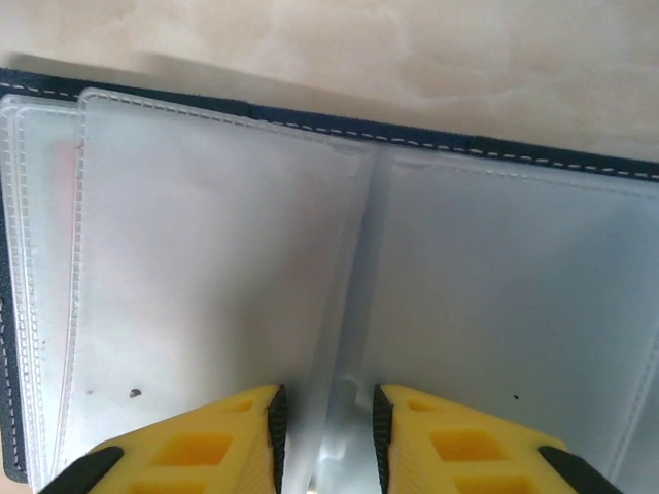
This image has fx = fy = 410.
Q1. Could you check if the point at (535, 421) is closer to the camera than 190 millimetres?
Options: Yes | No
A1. Yes

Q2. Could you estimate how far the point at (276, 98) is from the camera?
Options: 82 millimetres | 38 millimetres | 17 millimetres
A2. 82 millimetres

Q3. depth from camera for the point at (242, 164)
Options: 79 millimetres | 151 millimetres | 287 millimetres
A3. 79 millimetres

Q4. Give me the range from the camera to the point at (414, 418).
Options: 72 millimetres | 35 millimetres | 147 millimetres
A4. 72 millimetres

